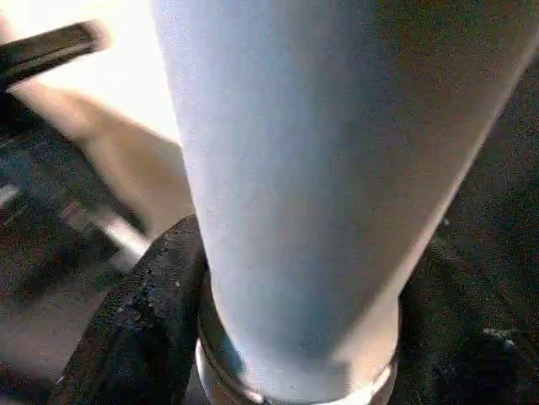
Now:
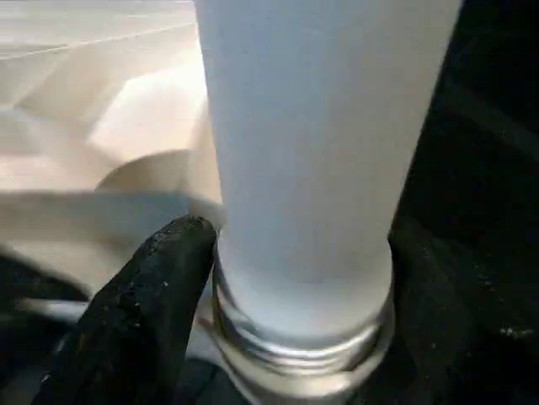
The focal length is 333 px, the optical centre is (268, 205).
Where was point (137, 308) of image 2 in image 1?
on the gripper
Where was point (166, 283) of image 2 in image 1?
on the gripper
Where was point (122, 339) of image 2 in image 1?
on the gripper
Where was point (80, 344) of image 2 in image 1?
on the gripper
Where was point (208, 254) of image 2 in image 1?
on the gripper
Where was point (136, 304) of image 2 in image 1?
on the gripper
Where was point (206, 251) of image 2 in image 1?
on the gripper
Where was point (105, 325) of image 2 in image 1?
on the gripper
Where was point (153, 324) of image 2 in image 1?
on the gripper
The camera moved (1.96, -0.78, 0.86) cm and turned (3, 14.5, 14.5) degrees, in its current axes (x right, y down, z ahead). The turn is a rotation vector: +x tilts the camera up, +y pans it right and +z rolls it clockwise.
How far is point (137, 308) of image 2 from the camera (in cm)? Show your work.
Same point in image 1: it moves with the camera, so can't triangulate
Depth by eye ≈ 6.7 cm
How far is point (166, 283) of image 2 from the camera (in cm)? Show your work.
Same point in image 1: it moves with the camera, so can't triangulate
Depth by eye ≈ 7.4 cm
